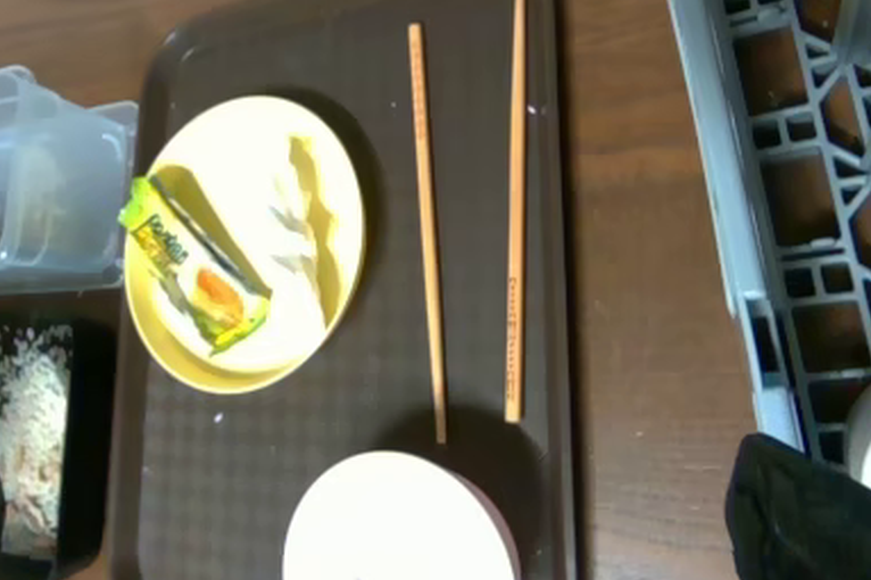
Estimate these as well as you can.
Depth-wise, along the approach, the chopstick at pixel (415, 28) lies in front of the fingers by 37.6 centimeters.
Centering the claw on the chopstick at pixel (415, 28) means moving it 3.6 centimeters right and 0.0 centimeters up.
